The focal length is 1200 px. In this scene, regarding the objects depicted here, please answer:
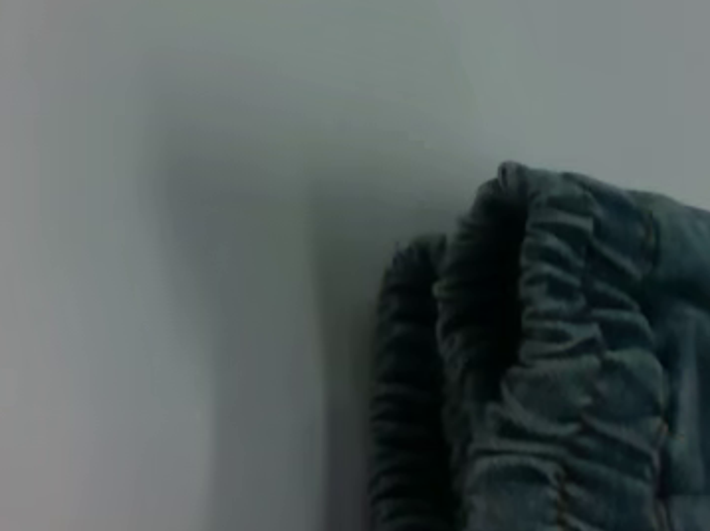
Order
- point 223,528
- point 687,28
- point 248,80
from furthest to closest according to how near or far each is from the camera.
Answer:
point 687,28
point 248,80
point 223,528

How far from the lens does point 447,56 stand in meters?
0.314

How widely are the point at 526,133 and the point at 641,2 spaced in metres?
0.094

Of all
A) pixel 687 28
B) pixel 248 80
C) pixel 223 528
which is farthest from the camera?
pixel 687 28

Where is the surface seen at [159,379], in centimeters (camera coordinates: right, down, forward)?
(-3.6, 2.1, 22.5)

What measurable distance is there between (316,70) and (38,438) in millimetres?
116

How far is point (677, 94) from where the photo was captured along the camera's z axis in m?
0.375

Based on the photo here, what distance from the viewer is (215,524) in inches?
8.67

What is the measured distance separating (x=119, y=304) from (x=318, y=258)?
0.051 m

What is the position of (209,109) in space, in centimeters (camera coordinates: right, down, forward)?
(-3.1, -3.4, 25.8)

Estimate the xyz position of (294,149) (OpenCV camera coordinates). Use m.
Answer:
(-0.013, -0.026, 0.268)

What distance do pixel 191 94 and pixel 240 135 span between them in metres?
0.014

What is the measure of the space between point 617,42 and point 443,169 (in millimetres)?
102

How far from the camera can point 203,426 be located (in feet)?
0.744

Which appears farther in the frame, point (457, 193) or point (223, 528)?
point (457, 193)

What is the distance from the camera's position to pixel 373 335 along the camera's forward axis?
264 millimetres

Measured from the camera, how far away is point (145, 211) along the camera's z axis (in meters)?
0.239

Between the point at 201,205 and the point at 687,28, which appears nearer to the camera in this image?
the point at 201,205

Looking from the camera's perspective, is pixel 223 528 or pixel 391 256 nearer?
pixel 223 528

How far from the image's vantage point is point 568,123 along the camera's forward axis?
33.3 centimetres

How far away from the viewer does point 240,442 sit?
230mm

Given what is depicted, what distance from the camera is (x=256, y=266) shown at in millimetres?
249
